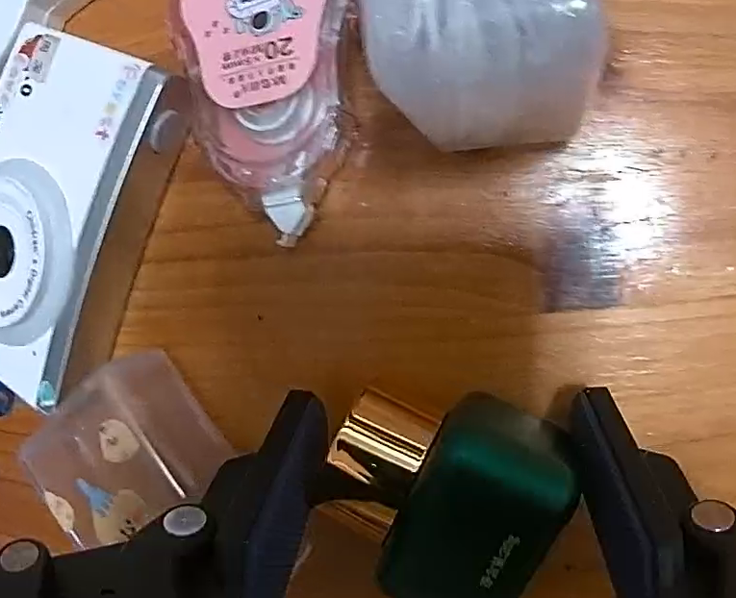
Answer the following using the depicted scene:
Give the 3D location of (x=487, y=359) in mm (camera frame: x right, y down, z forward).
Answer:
(25, 13, 122)

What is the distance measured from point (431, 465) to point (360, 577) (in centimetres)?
5.9

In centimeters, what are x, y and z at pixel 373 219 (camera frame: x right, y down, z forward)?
(0.1, -1.7, 12.6)

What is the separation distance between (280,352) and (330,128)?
50 millimetres

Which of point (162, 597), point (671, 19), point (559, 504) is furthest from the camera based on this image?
point (671, 19)

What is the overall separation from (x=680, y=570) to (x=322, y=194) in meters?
0.099

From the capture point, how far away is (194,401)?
13.7cm

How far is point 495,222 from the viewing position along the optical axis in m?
0.121

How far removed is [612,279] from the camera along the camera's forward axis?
116 millimetres

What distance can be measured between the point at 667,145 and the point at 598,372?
0.167 feet

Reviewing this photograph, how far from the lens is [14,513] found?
0.161 m

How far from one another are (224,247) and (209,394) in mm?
35

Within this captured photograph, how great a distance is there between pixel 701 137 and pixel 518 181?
0.139ft

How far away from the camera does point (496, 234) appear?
0.121m

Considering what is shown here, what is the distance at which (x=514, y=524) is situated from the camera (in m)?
0.086

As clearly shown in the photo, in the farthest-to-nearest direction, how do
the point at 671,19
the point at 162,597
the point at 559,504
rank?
the point at 671,19 > the point at 559,504 > the point at 162,597

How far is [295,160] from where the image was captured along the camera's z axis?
0.396ft

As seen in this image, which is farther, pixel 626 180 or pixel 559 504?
pixel 626 180

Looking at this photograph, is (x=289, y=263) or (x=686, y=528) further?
(x=289, y=263)

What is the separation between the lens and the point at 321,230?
129 millimetres

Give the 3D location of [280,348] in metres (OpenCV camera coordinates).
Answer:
(-0.020, 0.011, 0.132)

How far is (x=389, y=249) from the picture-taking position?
0.126 metres

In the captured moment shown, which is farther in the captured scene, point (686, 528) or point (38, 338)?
point (38, 338)
